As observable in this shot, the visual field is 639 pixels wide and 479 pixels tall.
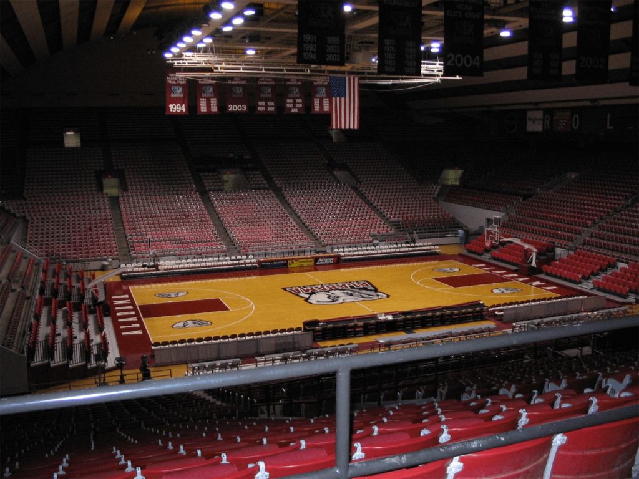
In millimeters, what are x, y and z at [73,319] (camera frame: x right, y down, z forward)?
(-8675, 2804, 21953)

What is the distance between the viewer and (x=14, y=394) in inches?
595

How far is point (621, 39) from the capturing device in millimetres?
25109

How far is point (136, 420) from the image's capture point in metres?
12.3

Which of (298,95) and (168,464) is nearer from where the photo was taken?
(168,464)

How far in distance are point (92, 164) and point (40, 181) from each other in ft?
11.7

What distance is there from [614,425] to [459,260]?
1205 inches

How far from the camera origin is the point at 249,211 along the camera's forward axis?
36.6 meters

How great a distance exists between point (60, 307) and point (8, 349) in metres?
8.50

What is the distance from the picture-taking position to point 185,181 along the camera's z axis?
127ft

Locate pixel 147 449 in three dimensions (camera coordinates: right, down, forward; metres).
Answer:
(-1.67, 2.04, 6.06)

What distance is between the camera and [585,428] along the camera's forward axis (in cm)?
308

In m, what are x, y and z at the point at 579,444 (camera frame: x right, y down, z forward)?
(1.29, 1.02, 3.09)

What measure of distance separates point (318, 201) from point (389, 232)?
17.0ft

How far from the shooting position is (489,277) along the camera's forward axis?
28875 mm

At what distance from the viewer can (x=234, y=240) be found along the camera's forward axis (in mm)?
33719

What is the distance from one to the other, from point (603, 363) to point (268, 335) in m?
9.87

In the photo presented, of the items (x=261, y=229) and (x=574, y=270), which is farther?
(x=261, y=229)

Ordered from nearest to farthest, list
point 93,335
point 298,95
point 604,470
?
point 604,470 → point 93,335 → point 298,95

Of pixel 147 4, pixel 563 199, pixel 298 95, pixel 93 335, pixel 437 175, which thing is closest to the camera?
pixel 93 335

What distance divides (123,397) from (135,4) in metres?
29.5

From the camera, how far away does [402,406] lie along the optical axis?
862cm

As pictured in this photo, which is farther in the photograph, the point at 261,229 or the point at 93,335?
the point at 261,229
